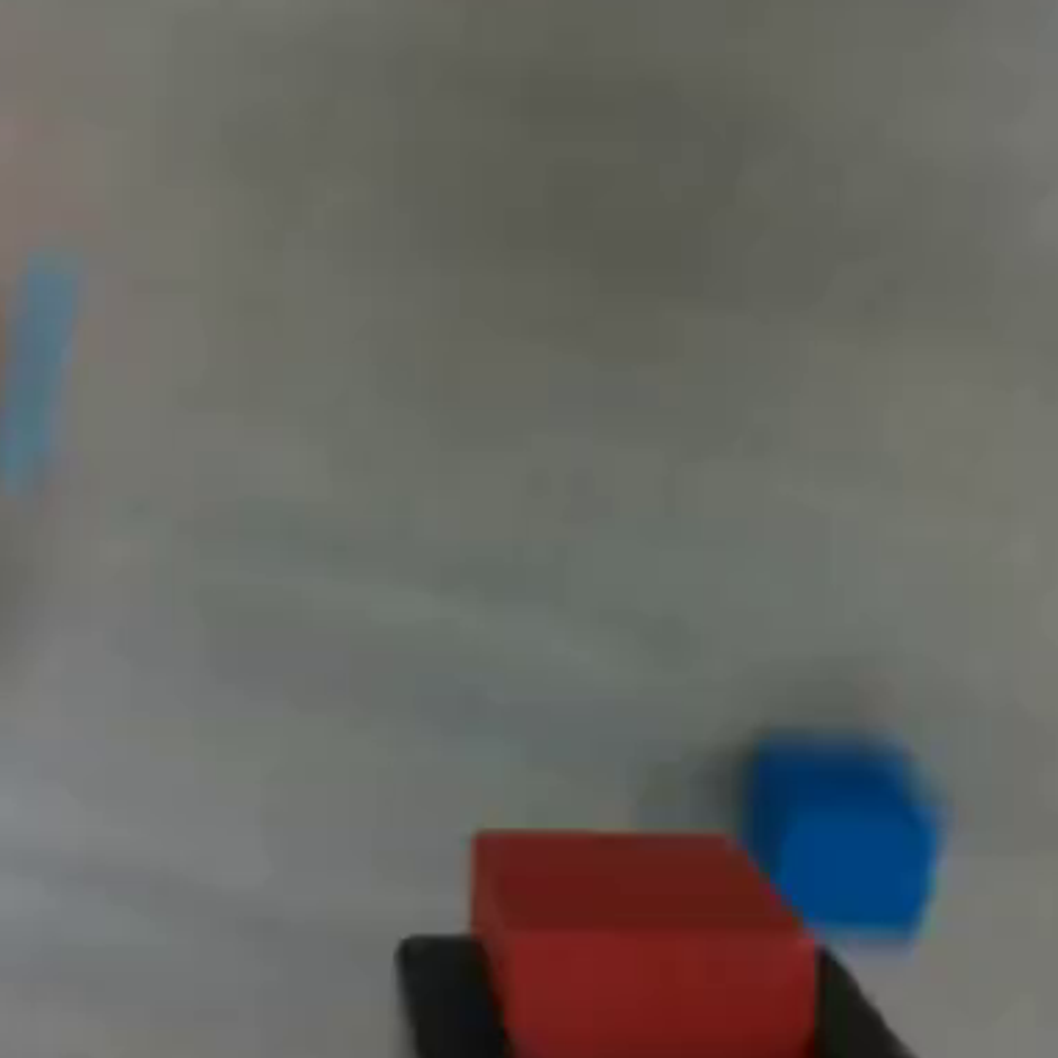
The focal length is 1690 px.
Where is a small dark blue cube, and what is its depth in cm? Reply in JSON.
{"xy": [840, 812], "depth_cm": 28.3}
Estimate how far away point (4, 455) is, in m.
0.298
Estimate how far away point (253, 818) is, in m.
0.318
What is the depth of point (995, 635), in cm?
29.5
